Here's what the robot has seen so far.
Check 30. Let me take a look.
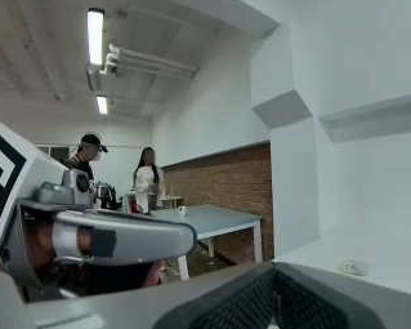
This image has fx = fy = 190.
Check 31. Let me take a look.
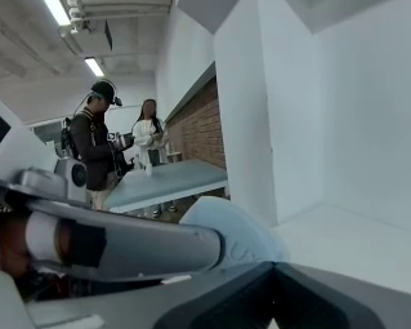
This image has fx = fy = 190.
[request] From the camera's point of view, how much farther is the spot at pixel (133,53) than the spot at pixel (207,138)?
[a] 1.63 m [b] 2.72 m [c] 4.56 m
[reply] b
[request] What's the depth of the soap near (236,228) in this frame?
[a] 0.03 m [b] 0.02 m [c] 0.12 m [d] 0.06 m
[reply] c
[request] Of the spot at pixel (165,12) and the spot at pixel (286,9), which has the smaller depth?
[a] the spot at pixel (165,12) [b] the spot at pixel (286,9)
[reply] b
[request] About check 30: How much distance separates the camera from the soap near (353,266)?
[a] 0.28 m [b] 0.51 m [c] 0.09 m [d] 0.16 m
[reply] b
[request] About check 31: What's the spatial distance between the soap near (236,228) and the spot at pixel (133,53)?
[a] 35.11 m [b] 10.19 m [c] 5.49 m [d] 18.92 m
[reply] c
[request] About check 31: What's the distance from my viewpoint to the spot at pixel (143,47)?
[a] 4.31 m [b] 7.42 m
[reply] a
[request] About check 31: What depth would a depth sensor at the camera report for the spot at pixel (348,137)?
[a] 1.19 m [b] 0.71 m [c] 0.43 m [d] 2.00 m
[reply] c
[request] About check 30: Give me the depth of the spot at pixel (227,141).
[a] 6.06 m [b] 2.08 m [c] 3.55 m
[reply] b
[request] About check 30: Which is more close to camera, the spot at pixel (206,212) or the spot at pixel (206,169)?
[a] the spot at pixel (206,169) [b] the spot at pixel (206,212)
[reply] b
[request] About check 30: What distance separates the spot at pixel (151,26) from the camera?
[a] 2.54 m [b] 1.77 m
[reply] a
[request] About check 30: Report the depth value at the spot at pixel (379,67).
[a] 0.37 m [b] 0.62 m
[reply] b
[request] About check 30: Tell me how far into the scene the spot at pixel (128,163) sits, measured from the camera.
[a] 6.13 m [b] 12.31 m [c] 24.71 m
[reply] a
